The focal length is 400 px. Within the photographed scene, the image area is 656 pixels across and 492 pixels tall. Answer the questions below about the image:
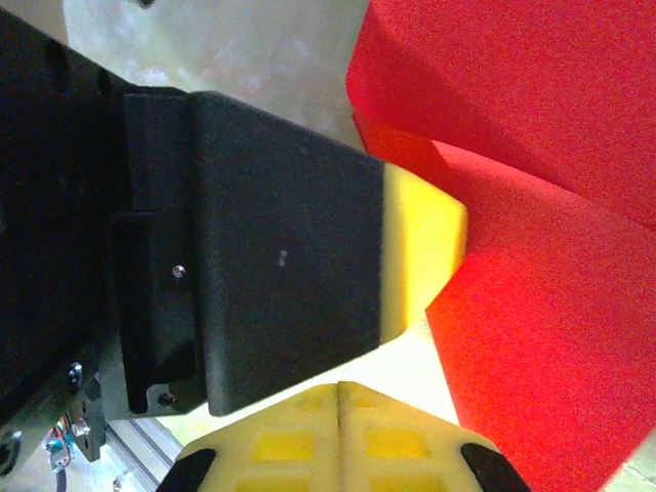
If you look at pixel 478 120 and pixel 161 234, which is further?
pixel 478 120

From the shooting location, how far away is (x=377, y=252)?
73mm

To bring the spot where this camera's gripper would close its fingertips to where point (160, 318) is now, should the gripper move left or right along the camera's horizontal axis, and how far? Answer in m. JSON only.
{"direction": "left", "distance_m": 0.033}

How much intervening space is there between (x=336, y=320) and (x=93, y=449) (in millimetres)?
316

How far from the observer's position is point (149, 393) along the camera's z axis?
7.7 centimetres

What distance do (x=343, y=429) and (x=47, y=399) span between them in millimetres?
48

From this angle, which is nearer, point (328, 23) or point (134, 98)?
point (134, 98)

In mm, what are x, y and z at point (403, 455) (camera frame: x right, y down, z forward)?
(13, 39, 73)

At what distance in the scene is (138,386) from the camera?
76mm

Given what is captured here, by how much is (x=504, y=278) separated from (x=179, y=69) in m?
0.15

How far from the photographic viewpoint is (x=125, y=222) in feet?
0.22

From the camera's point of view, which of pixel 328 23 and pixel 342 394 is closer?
pixel 342 394

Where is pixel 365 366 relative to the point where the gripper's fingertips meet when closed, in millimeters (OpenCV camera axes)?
(10, 4, 40)

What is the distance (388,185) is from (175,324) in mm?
47

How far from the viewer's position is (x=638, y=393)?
87 mm

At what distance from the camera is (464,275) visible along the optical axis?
0.347 feet

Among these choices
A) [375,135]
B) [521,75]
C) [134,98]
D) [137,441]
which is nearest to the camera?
[134,98]

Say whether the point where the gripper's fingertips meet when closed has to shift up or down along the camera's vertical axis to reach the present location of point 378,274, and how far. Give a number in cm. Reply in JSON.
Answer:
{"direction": "up", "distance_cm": 3.1}

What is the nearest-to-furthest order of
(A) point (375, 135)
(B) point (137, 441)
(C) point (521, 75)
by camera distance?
(C) point (521, 75)
(A) point (375, 135)
(B) point (137, 441)

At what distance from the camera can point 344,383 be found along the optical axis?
0.09 meters

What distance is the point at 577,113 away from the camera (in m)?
0.09

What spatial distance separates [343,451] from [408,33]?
0.10 m

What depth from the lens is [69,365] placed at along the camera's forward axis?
66 mm

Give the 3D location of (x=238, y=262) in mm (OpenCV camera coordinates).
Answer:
(-16, 3, 68)

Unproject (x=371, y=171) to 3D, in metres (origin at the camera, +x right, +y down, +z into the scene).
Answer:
(0.007, -0.013, 0.070)

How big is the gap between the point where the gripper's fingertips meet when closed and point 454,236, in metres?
0.05

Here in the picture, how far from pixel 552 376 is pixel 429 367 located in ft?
0.11
